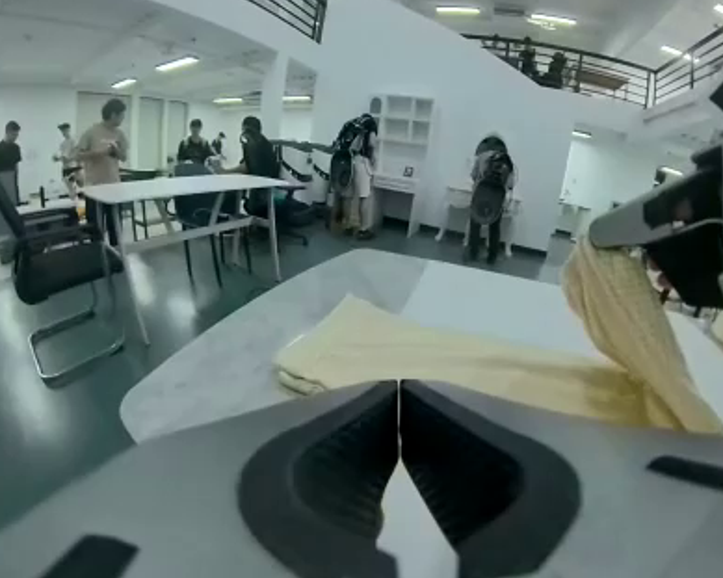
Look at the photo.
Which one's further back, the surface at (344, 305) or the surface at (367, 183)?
The surface at (367, 183)
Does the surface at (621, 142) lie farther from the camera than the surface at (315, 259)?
Yes
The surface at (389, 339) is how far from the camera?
Approximately 1.3ft
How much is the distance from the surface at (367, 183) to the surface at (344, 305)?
Approximately 10.0ft
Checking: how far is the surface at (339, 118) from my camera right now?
Approximately 12.9ft
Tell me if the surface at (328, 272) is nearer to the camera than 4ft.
Yes
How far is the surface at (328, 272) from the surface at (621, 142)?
Approximately 22.0ft
